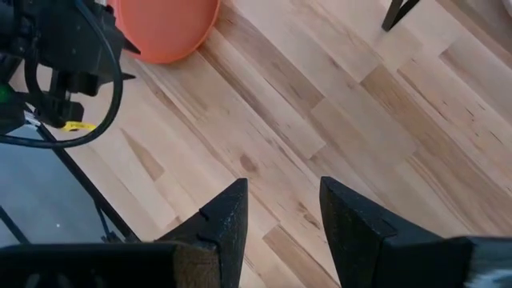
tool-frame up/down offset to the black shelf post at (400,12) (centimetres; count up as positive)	10.0
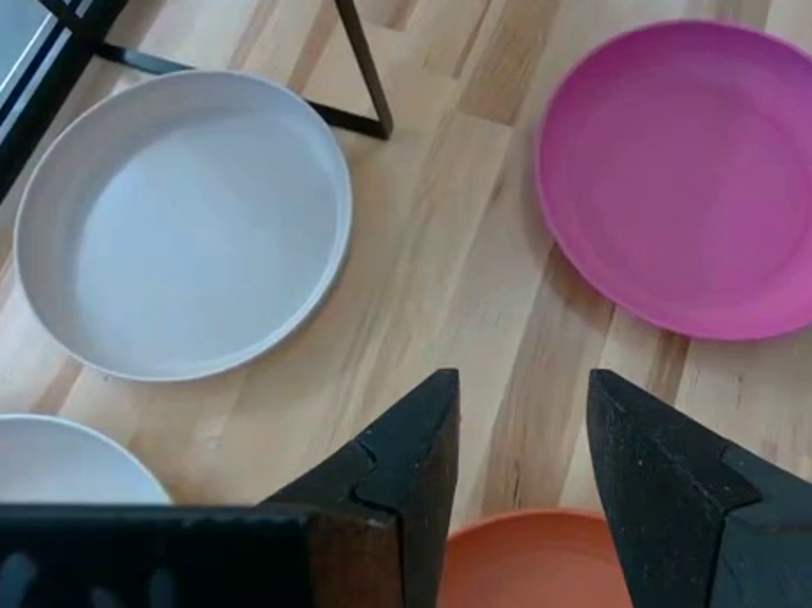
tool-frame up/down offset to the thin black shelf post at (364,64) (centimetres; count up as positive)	6.8
